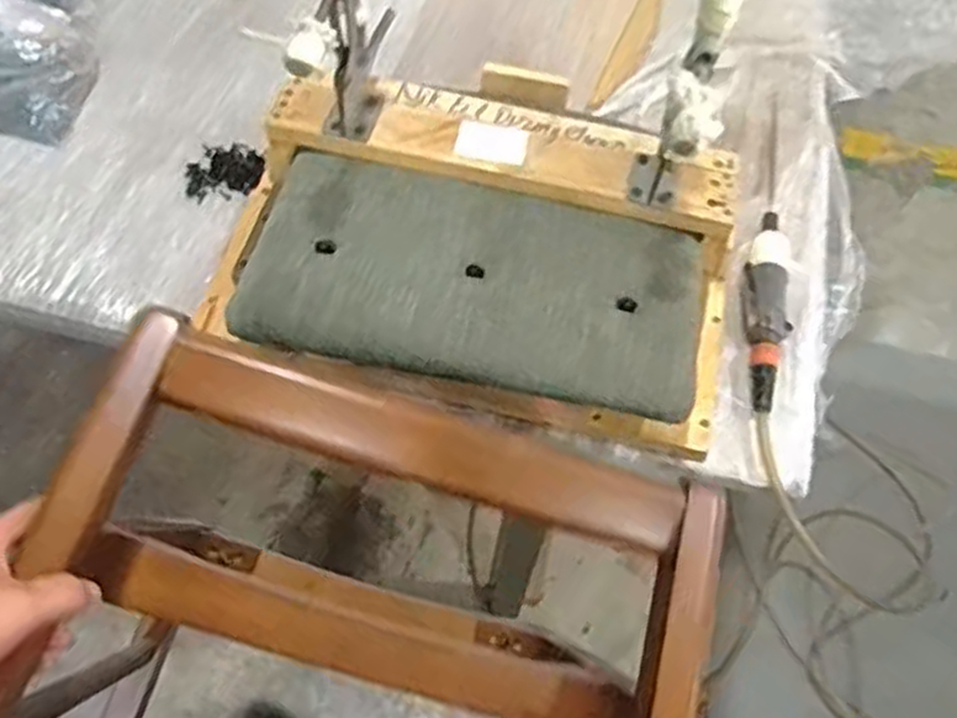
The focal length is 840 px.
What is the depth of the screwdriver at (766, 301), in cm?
91.6
